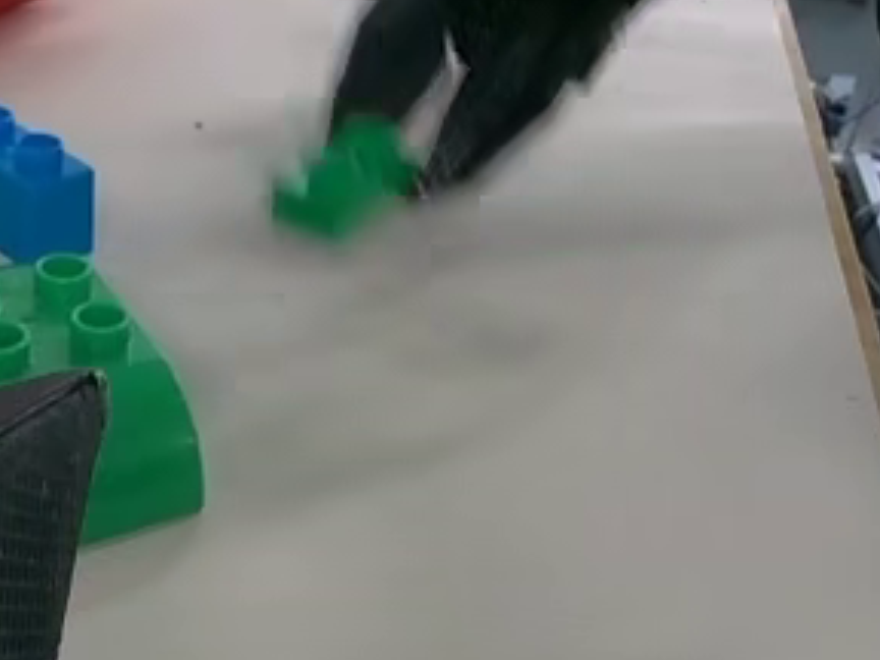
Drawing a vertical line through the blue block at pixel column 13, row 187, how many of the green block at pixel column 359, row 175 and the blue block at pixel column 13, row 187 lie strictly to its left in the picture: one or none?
none

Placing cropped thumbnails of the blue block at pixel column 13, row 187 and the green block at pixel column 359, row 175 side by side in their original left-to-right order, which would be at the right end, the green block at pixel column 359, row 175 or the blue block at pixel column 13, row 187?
the green block

